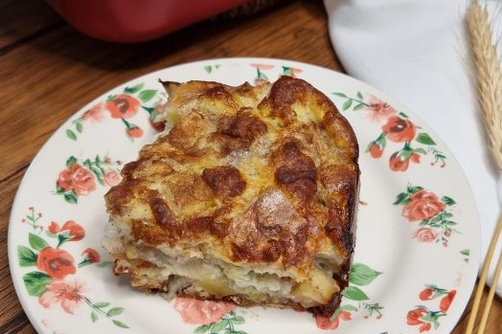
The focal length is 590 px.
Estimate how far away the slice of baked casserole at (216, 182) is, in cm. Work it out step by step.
Edges: (105, 195), (358, 195)
Actual span ≈ 9.9 cm
Span in pixels = 358 - 105 = 253 px
Depth = focal length · actual span / span in pixels = 590 · 9.9 / 253 = 23.1 cm
